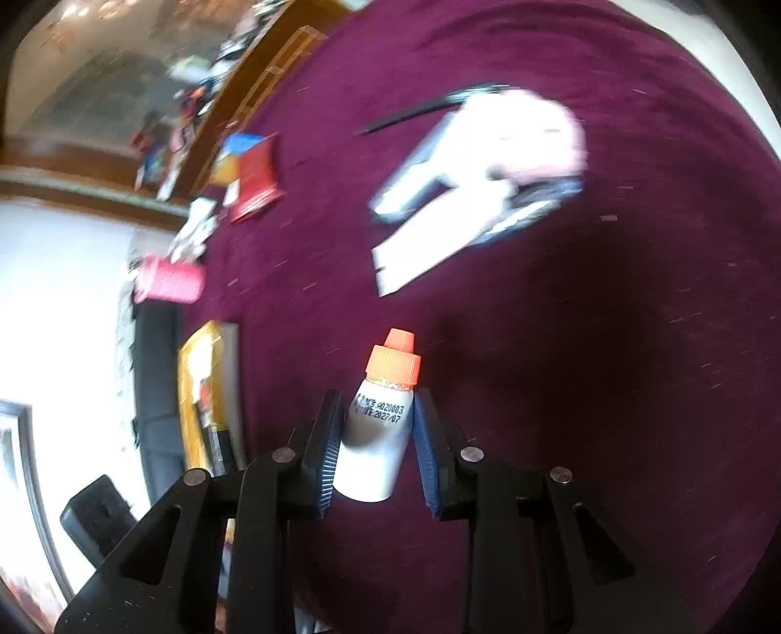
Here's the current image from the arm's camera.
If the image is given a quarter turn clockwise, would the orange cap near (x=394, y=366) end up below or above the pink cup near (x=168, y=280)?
below
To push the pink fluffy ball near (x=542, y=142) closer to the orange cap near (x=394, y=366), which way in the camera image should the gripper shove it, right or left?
left
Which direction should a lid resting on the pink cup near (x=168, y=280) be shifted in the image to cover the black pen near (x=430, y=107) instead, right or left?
right
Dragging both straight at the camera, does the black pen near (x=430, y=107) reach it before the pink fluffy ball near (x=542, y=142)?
no
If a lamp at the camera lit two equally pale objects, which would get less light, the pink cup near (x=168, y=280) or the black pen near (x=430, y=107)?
the pink cup
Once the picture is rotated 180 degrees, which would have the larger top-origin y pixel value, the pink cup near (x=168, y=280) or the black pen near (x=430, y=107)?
the black pen
